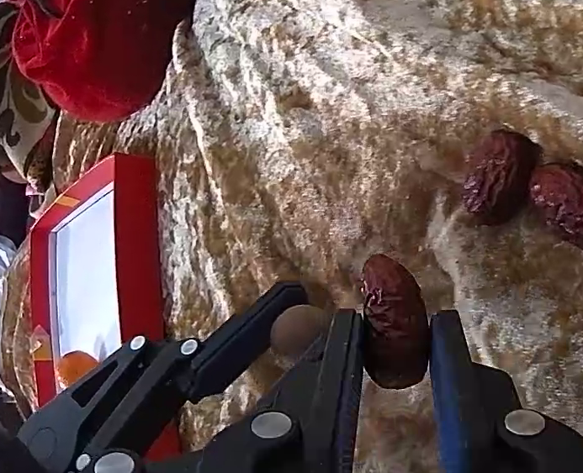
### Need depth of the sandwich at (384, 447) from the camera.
No sandwich in view, so I can't say.

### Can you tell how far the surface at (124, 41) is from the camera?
approximately 28 centimeters

